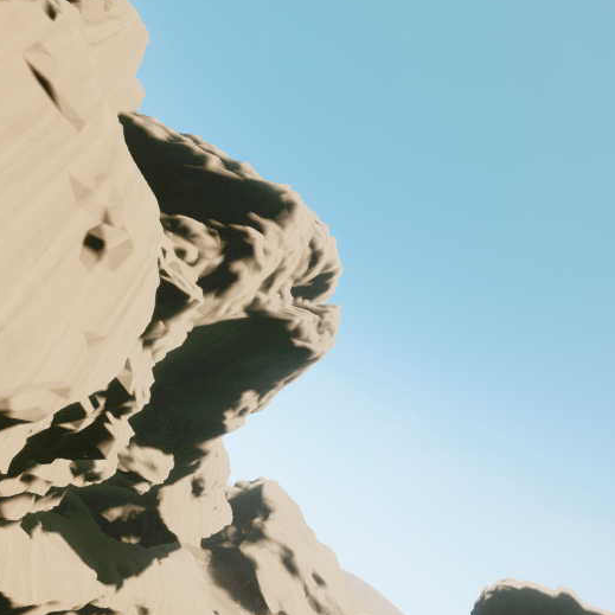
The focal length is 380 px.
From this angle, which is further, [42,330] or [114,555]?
[114,555]

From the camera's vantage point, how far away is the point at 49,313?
31.8 ft

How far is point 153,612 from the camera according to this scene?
131 ft

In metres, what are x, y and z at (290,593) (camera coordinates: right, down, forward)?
(-3.72, 59.57, 83.26)

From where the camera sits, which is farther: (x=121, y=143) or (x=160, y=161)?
(x=160, y=161)

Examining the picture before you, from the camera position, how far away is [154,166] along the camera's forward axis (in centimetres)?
2692

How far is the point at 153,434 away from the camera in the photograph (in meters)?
36.3

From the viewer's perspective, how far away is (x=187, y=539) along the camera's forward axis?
4189cm

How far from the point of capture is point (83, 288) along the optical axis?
10.7 metres

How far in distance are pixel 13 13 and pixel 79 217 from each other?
5.03 meters

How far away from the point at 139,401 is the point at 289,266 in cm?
1885

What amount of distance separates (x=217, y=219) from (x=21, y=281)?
1991 centimetres

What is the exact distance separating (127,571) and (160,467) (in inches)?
539

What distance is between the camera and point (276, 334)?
3632cm

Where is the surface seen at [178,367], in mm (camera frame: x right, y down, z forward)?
(-11852, 5362, 34611)

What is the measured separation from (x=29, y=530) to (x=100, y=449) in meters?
19.4

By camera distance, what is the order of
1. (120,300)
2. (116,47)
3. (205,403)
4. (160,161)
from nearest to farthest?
(120,300)
(116,47)
(160,161)
(205,403)

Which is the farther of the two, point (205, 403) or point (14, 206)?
point (205, 403)

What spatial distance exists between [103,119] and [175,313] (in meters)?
11.4

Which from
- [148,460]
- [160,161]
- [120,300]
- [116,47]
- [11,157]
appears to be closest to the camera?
[11,157]

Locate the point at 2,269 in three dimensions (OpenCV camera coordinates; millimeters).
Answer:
(-6937, -891, 8383)

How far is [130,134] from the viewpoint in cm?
2727

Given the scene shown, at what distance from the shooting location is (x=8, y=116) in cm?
844
